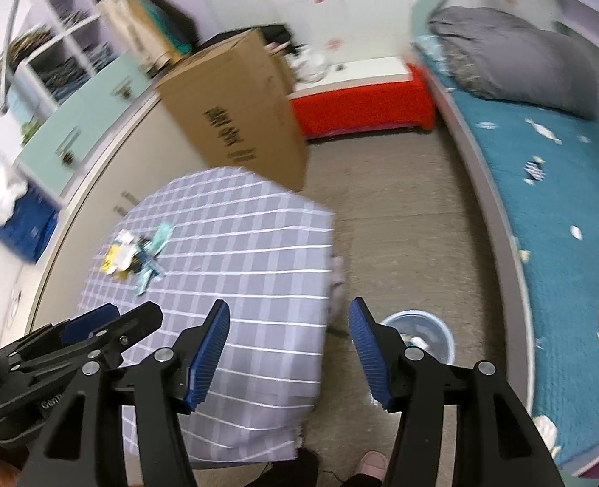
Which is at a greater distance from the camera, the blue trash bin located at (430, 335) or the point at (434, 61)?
The point at (434, 61)
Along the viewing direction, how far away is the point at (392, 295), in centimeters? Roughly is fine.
96 cm
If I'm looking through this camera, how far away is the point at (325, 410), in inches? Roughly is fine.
31 in
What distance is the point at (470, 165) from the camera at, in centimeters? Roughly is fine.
79 cm
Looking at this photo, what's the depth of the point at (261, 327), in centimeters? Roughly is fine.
30 cm
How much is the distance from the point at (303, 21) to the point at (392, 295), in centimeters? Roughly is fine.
152 cm
